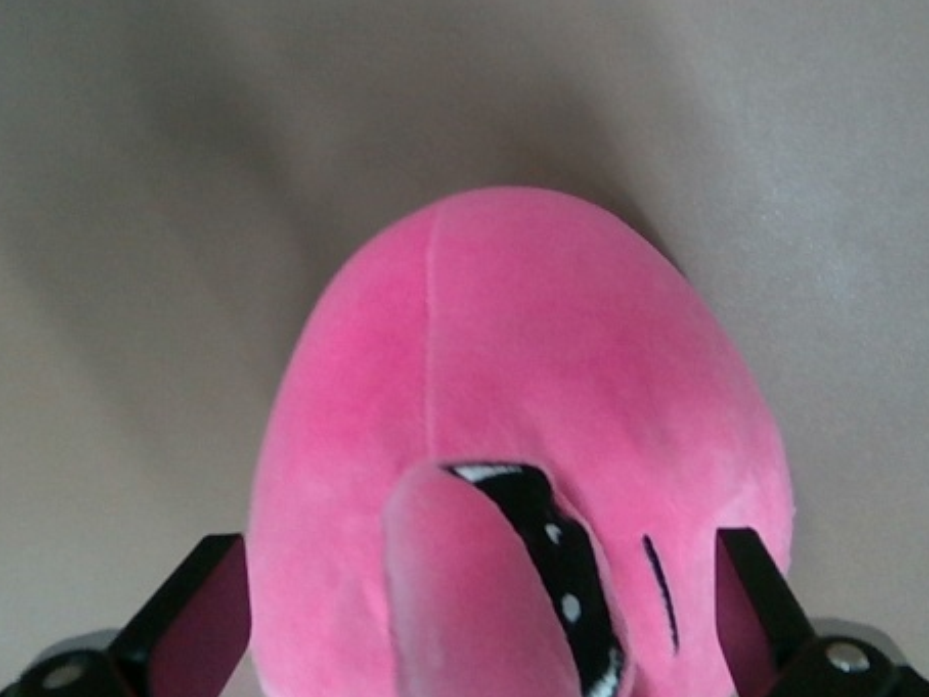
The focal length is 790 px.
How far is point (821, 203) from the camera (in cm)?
27.1
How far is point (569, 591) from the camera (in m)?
0.15
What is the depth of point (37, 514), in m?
0.35
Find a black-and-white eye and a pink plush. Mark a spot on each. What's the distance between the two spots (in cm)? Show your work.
Black-and-white eye: at (551, 571), depth ≈ 14.6 cm
Pink plush: at (520, 456), depth ≈ 16.5 cm
Difference across the image ≈ 1.8 cm
Depth difference = 16.5 - 14.6 = 1.9 cm
Distance = sqrt(difference across the image^2 + depth difference^2) = sqrt(1.8^2 + 1.9^2) = 2.6 cm
